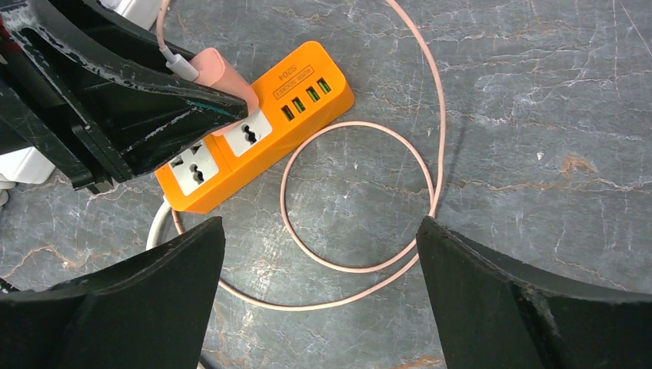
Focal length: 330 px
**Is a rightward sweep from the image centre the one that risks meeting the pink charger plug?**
No

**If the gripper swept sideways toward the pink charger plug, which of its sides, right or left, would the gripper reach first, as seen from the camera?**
Right

